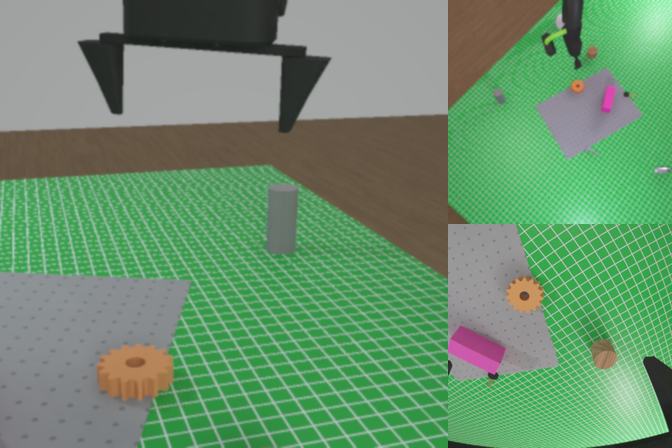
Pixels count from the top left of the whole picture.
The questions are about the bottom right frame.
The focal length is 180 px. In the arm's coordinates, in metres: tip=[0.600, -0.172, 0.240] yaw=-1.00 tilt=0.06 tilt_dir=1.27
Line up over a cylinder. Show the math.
Cylinder: at (603, 354)
Spot straight below the gripper: (550, 274)
Offset right in the picture ≈ 0.084 m
Offset up in the picture ≈ -0.117 m
Picture right, in the arm's axes = (cos(yaw), sin(yaw)) = (cos(-1.00), sin(-1.00)) = (0.540, -0.841)
Picture up, in the arm's axes = (-sin(yaw), cos(yaw)) = (0.841, 0.540)
Move = offset right · picture right + offset up · picture up = 0.084 · (0.540, -0.841) + (-0.117) · (0.841, 0.540) = (-0.053, -0.134) m
New position = tip + move = (0.600, -0.172) + (-0.053, -0.134) = (0.547, -0.306) m
Distance to move = √((-0.053)² + (-0.134)²) = 0.144 m
Lined up before the move (within 0.02 m)? 0.144 ≥ 0.02, so no
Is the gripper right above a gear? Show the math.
Gear: at (523, 300)
Spot straight below the gripper: (550, 274)
Offset right in the picture ≈ -0.040 m
Offset up in the picture ≈ -0.034 m
Picture right, in the arm's axes = (cos(yaw), sin(yaw)) = (cos(-1.00), sin(-1.00)) = (0.540, -0.841)
Picture up, in the arm's axes = (-sin(yaw), cos(yaw)) = (0.841, 0.540)
Move = offset right · picture right + offset up · picture up = -0.040 · (0.540, -0.841) + (-0.034) · (0.841, 0.540) = (-0.050, 0.015) m
New position = tip + move = (0.600, -0.172) + (-0.050, 0.015) = (0.550, -0.157) m
Distance to move = √((-0.050)² + 0.015²) = 0.052 m
Lined up (within 0.02 m)? 0.052 ≥ 0.02, so no
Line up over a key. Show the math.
Key: at (492, 378)
Spot straight below the gripper: (550, 274)
Offset right in the picture ≈ -0.123 m
Offset up in the picture ≈ -0.206 m
Picture right, in the arm's axes = (cos(yaw), sin(yaw)) = (cos(-1.00), sin(-1.00)) = (0.540, -0.841)
Picture up, in the arm's axes = (-sin(yaw), cos(yaw)) = (0.841, 0.540)
Move = offset right · picture right + offset up · picture up = -0.123 · (0.540, -0.841) + (-0.206) · (0.841, 0.540) = (-0.240, -0.008) m
New position = tip + move = (0.600, -0.172) + (-0.240, -0.008) = (0.360, -0.180) m
Distance to move = √((-0.240)² + (-0.008)²) = 0.240 m
Lined up before the move (within 0.02 m)? 0.240 ≥ 0.02, so no
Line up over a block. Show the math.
Block: at (476, 350)
Spot straight below the gripper: (550, 274)
Offset right in the picture ≈ -0.120 m
Offset up in the picture ≈ -0.105 m
Picture right, in the arm's axes = (cos(yaw), sin(yaw)) = (cos(-1.00), sin(-1.00)) = (0.540, -0.841)
Picture up, in the arm's axes = (-sin(yaw), cos(yaw)) = (0.841, 0.540)
Move = offset right · picture right + offset up · picture up = -0.120 · (0.540, -0.841) + (-0.105) · (0.841, 0.540) = (-0.153, 0.044) m
New position = tip + move = (0.600, -0.172) + (-0.153, 0.044) = (0.447, -0.128) m
Distance to move = √((-0.153)² + 0.044²) = 0.159 m
Lined up before the move (within 0.02 m)? 0.159 ≥ 0.02, so no
